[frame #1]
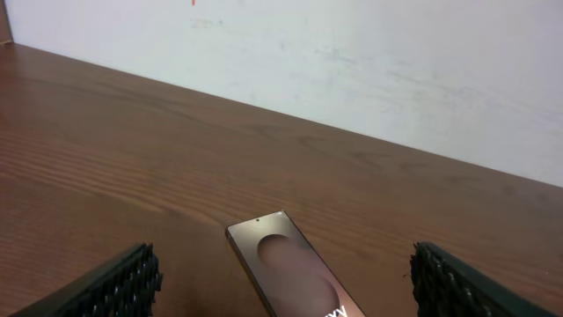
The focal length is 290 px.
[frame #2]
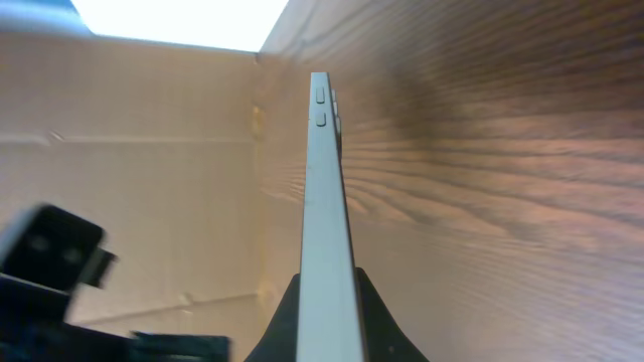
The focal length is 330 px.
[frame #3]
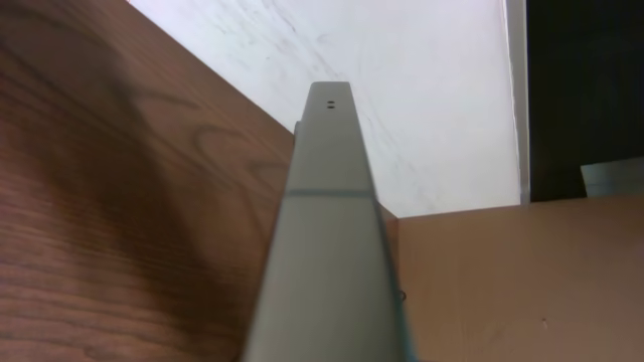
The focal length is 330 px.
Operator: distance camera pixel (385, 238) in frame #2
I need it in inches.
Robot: 12.2
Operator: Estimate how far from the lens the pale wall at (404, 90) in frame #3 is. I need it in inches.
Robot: 19.0
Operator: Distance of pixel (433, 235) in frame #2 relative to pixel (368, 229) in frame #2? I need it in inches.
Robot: 3.9
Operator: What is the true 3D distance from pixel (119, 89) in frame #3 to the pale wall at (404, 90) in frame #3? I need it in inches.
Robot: 14.3
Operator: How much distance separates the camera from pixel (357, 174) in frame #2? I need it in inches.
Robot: 14.0
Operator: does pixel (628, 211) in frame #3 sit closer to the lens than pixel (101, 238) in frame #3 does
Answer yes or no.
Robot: No
